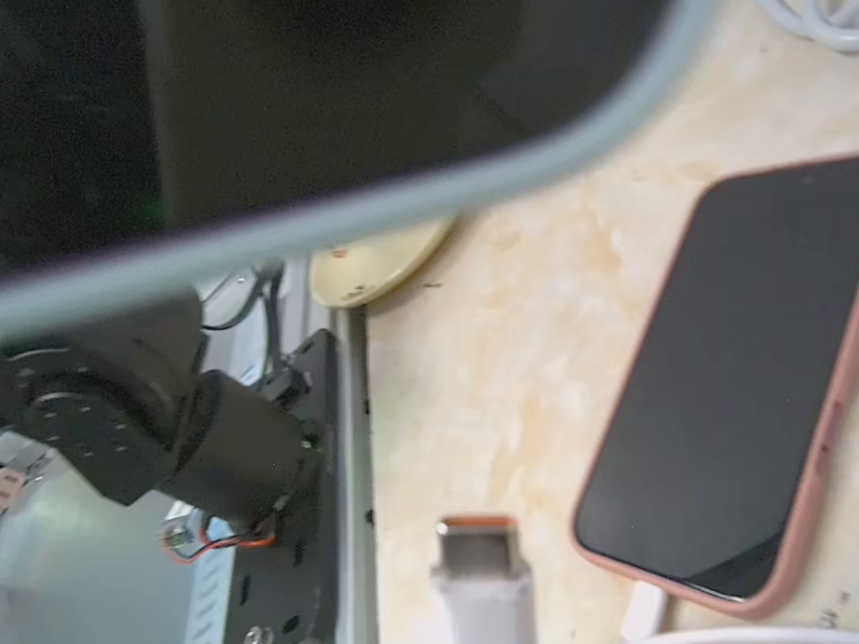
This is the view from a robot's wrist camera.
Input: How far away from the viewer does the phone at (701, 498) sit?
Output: That's 0.185 meters.
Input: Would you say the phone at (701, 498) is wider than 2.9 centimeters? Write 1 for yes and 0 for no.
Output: 1
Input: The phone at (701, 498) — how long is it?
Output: It comes to about 0.143 meters.
